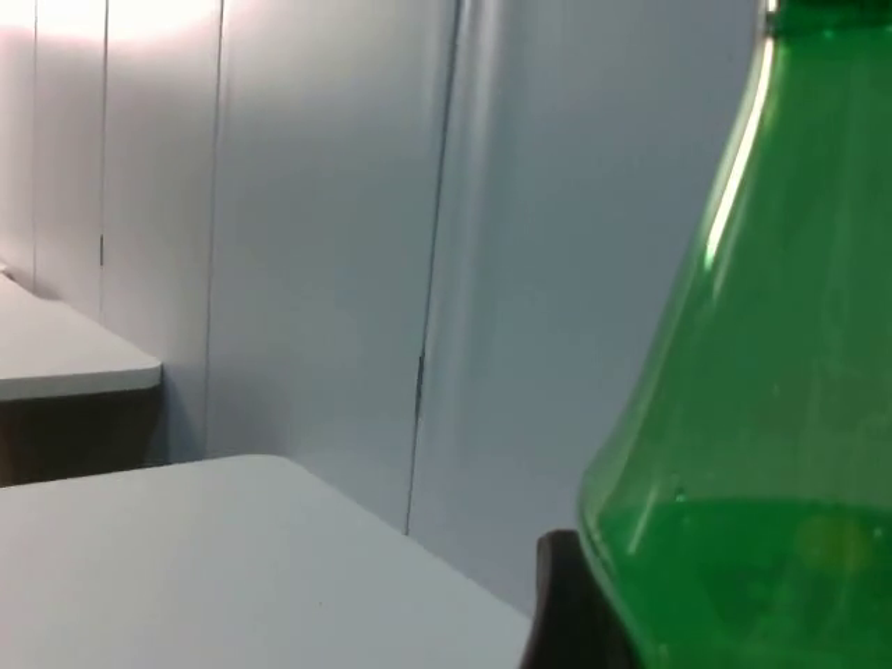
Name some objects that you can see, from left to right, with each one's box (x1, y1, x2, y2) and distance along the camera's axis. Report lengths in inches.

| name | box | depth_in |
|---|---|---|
| grey metal cabinet | [33, 0, 106, 319] | 48.8 |
| grey metal cabinet | [102, 0, 222, 461] | 37.8 |
| grey metal cabinet | [208, 0, 456, 528] | 27.6 |
| grey metal cabinet | [410, 0, 754, 610] | 19.5 |

